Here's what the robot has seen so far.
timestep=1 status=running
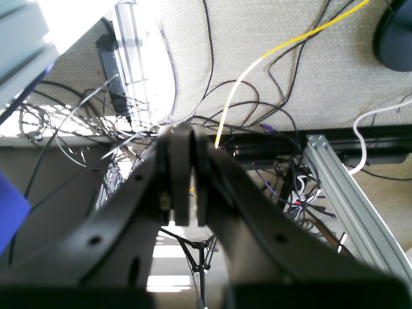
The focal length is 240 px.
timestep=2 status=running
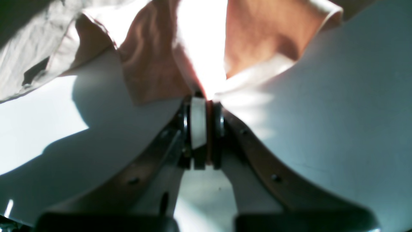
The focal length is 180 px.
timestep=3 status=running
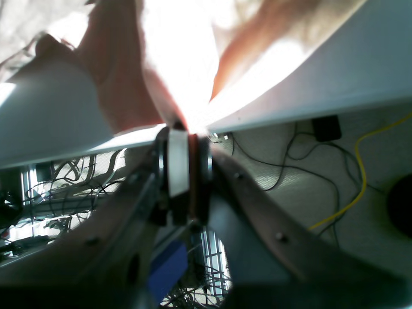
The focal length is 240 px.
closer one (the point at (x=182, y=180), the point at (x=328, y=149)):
the point at (x=182, y=180)
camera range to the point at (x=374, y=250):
0.830 m
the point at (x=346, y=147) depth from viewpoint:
0.851 m
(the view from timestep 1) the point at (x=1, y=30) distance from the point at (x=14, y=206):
0.109 m
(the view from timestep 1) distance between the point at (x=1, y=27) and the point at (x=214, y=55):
0.536 m
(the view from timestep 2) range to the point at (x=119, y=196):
0.052 m
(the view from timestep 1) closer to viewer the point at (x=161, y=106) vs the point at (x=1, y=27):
the point at (x=1, y=27)
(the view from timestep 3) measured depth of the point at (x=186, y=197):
0.096 m
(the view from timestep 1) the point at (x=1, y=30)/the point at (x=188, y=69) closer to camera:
the point at (x=1, y=30)
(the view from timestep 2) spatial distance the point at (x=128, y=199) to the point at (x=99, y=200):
0.008 m
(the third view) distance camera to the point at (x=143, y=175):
0.085 m
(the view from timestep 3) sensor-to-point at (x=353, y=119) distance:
0.849 m
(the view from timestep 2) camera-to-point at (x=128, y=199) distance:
0.050 m
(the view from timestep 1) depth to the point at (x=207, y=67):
0.640 m
